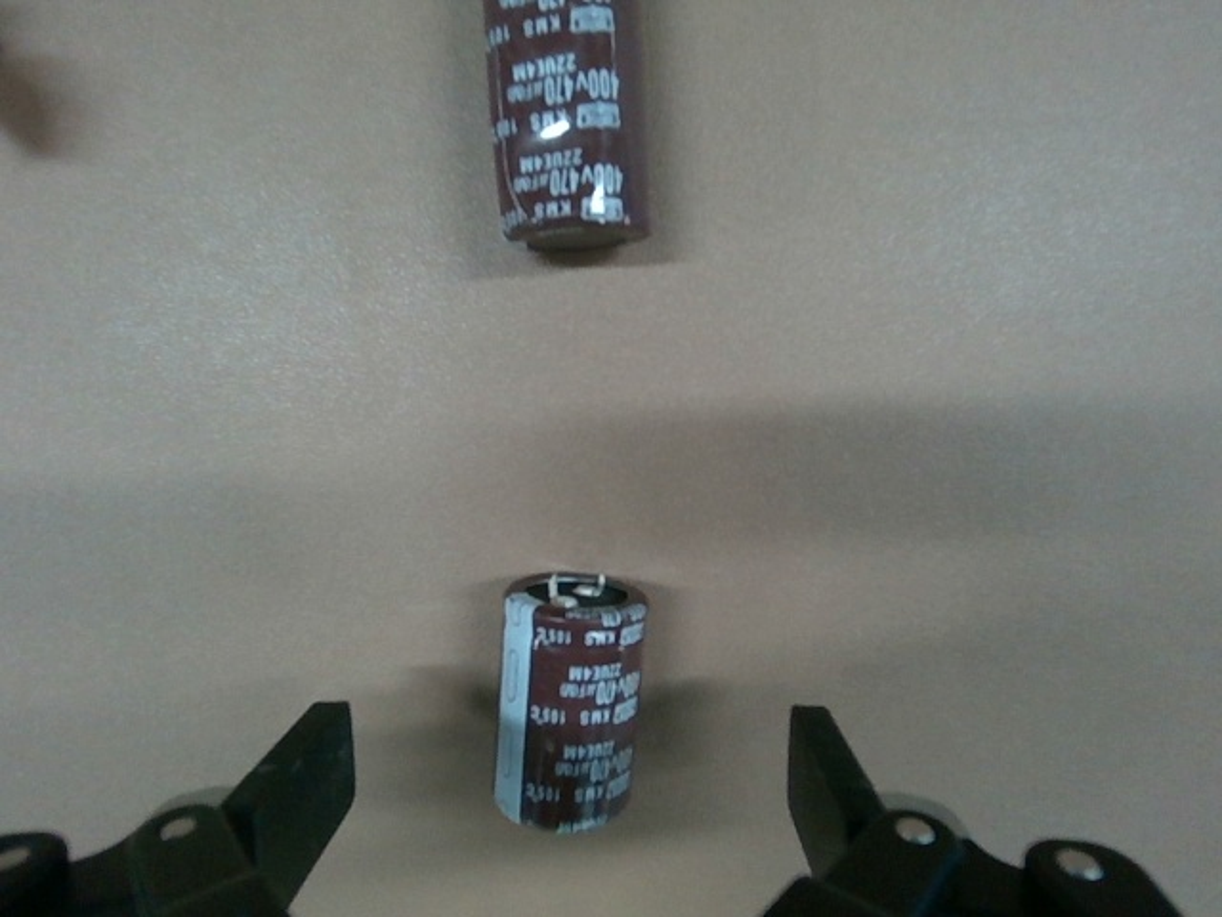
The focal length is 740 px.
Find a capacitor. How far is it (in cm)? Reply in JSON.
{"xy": [575, 625], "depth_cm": 14.3}
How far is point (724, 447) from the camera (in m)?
0.17
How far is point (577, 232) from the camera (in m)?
0.14
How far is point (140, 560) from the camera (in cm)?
17.0
